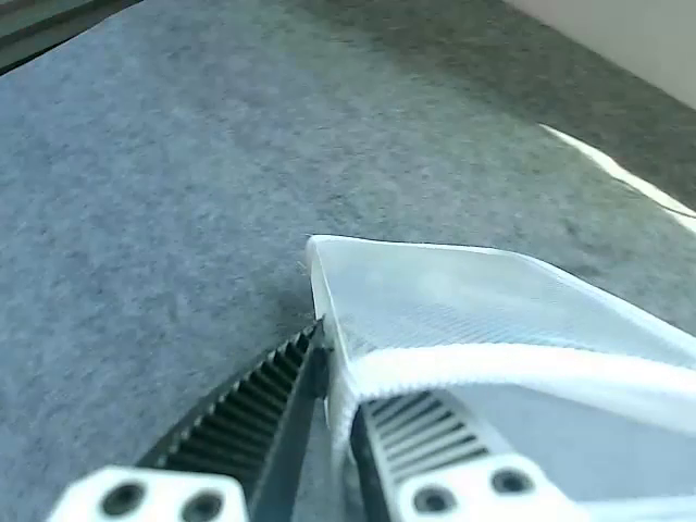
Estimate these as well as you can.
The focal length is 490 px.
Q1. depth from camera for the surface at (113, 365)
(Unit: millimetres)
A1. Maybe 289 millimetres.

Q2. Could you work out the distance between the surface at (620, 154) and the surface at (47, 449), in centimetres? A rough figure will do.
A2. About 44 centimetres, straight-line.

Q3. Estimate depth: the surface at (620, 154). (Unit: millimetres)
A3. 398 millimetres.

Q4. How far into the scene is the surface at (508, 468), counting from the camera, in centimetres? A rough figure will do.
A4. 8 centimetres or so.

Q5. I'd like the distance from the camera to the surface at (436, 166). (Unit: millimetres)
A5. It's roughly 381 millimetres from the lens.

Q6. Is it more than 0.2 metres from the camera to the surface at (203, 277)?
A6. Yep

